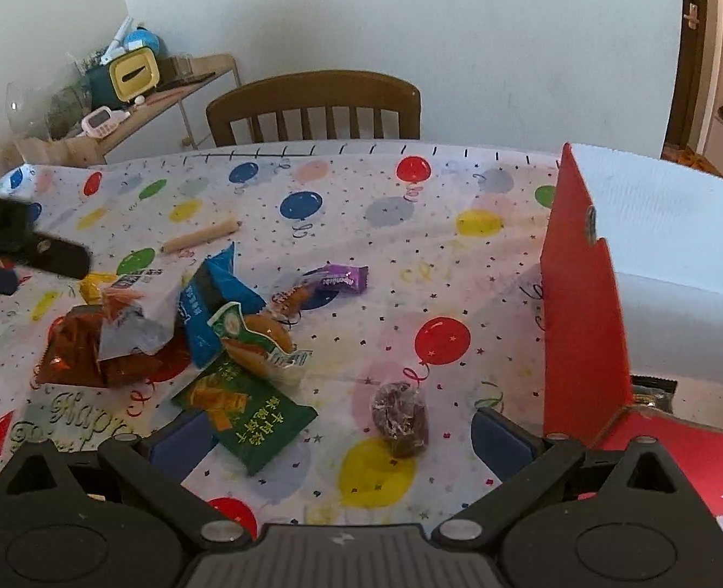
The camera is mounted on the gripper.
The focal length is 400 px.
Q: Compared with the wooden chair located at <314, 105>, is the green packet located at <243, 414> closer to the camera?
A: Yes
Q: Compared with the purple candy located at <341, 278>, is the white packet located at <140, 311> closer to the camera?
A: Yes
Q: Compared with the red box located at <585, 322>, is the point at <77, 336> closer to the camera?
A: No
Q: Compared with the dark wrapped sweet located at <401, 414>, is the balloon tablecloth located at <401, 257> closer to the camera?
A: No
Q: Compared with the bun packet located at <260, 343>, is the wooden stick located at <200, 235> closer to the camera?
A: No
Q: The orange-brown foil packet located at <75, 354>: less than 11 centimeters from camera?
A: No
